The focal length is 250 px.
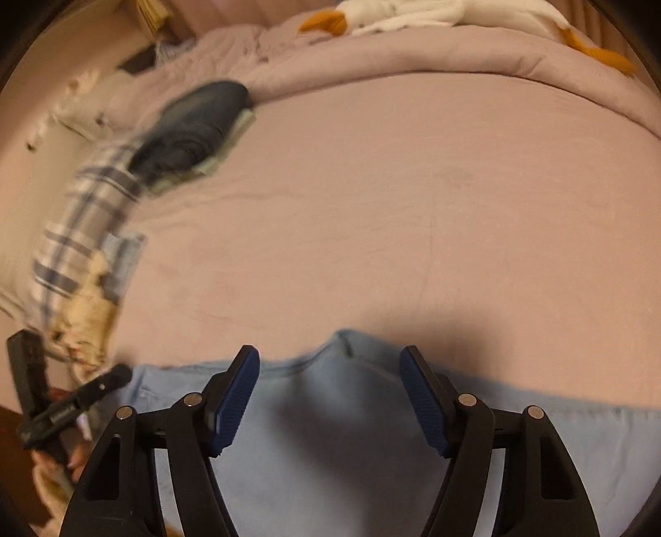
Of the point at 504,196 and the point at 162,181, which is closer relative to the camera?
the point at 504,196

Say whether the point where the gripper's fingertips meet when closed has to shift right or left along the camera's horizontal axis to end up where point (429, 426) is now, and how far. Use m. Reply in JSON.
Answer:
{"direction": "right", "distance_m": 0.033}

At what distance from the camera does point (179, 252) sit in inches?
11.08

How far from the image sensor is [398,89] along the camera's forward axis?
290mm

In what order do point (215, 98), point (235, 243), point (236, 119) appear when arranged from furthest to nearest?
point (236, 119), point (215, 98), point (235, 243)

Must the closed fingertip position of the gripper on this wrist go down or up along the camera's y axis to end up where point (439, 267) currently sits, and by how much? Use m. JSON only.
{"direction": "up", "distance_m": 0.048}

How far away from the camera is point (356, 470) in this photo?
0.12 m

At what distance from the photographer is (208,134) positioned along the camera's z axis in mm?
317

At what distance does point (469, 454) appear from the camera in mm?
48

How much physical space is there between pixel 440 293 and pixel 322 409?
0.10 meters

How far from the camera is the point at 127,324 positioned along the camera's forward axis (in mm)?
269

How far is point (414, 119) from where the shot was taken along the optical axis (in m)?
0.24

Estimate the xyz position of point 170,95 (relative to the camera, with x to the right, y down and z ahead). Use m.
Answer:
(-0.485, -0.574, 0.501)

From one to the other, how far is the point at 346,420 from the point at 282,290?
0.355 feet

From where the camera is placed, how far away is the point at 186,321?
0.22m

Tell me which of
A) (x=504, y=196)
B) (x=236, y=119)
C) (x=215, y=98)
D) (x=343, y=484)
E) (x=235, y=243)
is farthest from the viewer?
(x=236, y=119)

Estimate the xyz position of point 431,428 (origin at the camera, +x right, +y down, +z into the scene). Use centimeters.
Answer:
(3.4, 4.8, 7.1)

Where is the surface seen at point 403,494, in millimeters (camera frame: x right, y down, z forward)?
(42, 121, 105)

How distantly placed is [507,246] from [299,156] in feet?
0.80

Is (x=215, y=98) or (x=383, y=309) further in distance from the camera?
(x=215, y=98)

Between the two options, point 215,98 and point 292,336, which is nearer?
point 292,336

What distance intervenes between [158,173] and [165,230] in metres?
0.12

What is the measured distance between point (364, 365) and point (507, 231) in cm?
14.1

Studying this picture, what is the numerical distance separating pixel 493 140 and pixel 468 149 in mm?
39

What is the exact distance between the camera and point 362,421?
133 millimetres

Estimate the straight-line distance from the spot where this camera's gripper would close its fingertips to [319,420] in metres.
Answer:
0.05

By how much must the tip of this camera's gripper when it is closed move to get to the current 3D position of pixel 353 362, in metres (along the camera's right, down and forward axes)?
(0.013, 0.012, 0.021)
